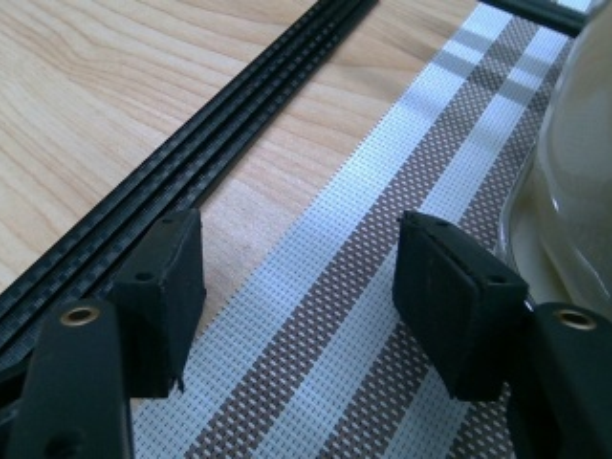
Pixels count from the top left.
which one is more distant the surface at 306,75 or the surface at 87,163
The surface at 306,75 is more distant.

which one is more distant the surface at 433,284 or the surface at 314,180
The surface at 314,180 is more distant.

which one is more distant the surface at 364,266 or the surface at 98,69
The surface at 98,69 is more distant.

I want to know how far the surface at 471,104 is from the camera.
15.0 cm.

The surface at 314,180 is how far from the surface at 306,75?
4.5 cm

